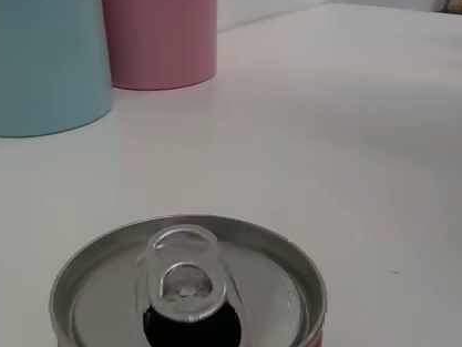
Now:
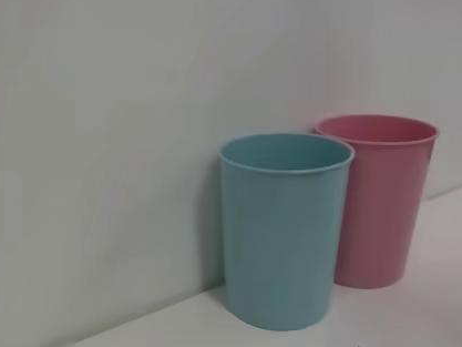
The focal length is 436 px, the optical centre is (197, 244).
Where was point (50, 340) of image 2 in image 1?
out of view
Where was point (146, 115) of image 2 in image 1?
out of view
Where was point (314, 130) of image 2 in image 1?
out of view
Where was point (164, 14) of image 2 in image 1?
out of view
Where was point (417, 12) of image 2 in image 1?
out of view
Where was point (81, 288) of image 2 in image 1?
out of view
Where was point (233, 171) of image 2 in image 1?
out of view
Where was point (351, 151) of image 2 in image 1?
out of view
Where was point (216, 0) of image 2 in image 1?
out of view
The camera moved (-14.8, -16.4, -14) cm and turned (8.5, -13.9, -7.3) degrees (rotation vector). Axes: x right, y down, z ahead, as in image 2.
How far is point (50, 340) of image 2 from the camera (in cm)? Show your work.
Same point in image 1: out of view, so can't triangulate
Estimated depth ≈ 56.0 cm
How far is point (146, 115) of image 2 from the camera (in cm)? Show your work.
Same point in image 1: out of view, so can't triangulate
Estimated depth ≈ 51.4 cm
